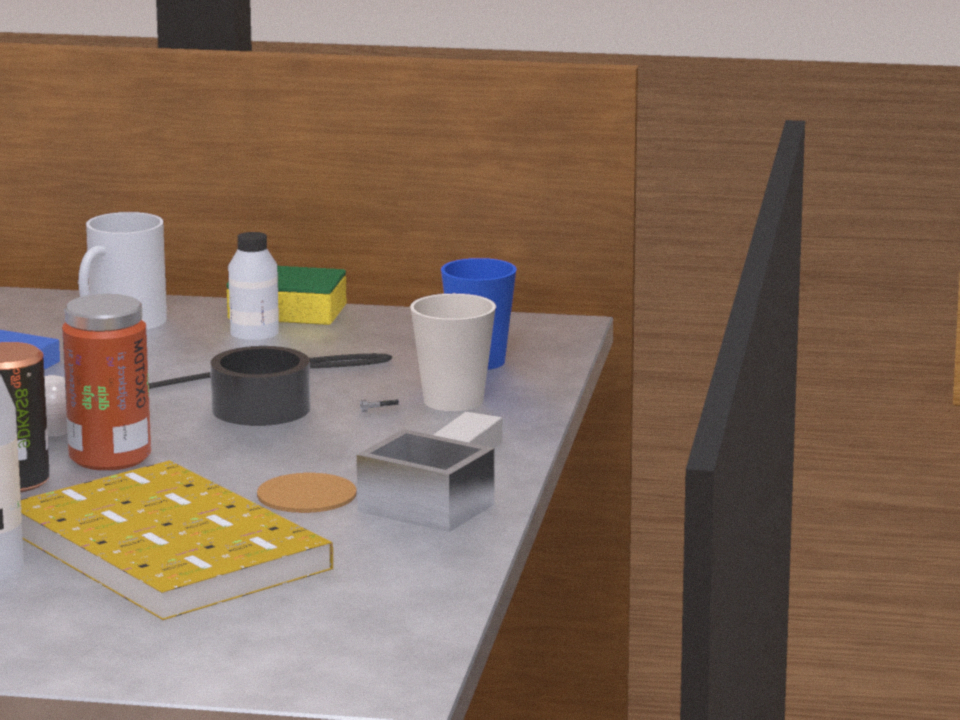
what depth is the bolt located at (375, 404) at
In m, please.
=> 2.84 m
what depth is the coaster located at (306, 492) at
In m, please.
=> 2.63 m
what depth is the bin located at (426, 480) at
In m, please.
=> 2.55 m
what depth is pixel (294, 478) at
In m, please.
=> 2.66 m
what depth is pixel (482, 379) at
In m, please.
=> 2.85 m
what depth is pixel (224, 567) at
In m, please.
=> 2.42 m
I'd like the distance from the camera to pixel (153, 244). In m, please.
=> 3.06 m
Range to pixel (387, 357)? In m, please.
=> 2.98 m
